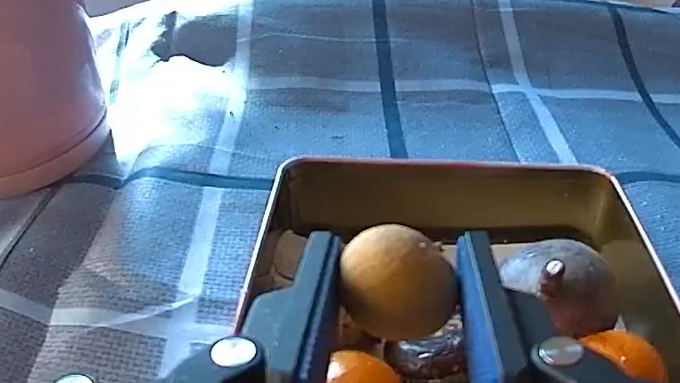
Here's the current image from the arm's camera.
What width must the gripper clear to close on the tan-brown round fruit at (396, 279), in inches? -> 0.9
What's the distance from my viewpoint to the tan-brown round fruit at (396, 279), in inches? -> 4.1
